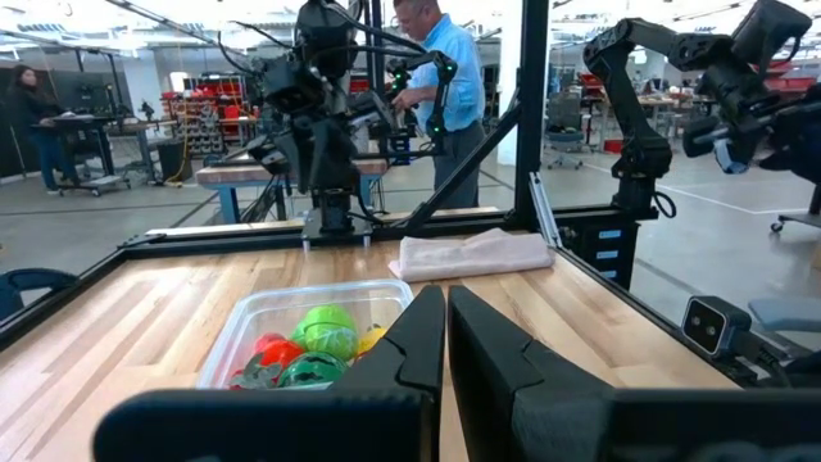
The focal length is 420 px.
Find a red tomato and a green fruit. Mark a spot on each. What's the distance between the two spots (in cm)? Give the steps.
Red tomato: pixel (284, 350), depth ≈ 35.0 cm
Green fruit: pixel (314, 367), depth ≈ 32.0 cm
Offset in the image plane ≈ 3.3 cm
Depth offset = 35.0 - 32.0 = 3.0 cm
Distance = sqrt(offset in the image plane^2 + depth offset^2) = sqrt(3.3^2 + 3.0^2) = 4.5 cm
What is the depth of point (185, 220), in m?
3.372
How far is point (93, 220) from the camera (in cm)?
347.9
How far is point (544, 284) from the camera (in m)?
0.571
